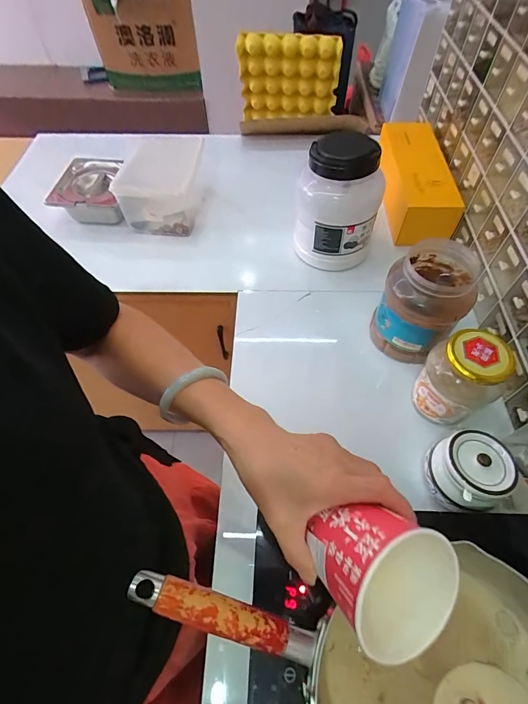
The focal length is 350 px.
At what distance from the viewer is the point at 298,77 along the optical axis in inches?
39.54

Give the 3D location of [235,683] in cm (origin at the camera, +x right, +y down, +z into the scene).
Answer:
(-3.2, 38.0, 39.8)

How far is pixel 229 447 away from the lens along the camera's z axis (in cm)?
29.3

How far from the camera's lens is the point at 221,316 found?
76.8 cm

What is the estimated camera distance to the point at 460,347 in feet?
1.47

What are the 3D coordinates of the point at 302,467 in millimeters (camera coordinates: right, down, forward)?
(30, 90, 273)

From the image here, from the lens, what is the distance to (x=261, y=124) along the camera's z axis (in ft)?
3.19

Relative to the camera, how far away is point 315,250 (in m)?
0.70

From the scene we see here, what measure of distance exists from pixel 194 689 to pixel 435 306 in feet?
2.02

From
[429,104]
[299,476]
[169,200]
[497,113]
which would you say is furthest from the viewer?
[429,104]

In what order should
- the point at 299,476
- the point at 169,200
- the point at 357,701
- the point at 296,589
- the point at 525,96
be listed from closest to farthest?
the point at 299,476 → the point at 357,701 → the point at 296,589 → the point at 525,96 → the point at 169,200

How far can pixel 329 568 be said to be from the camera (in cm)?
24.4

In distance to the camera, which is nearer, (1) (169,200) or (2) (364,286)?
(2) (364,286)

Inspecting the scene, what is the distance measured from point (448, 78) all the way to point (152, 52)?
1.41 meters

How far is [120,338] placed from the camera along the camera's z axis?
34.6 cm

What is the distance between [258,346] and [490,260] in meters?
0.48

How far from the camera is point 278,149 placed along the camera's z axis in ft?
3.23

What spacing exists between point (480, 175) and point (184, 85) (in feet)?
5.48

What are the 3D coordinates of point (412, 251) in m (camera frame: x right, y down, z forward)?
(0.231, -0.155, 0.546)

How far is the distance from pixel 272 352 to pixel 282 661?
0.57 meters

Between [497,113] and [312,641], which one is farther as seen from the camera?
[497,113]

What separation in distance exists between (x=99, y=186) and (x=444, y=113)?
80.1 centimetres

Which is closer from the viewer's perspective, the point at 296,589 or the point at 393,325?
the point at 296,589
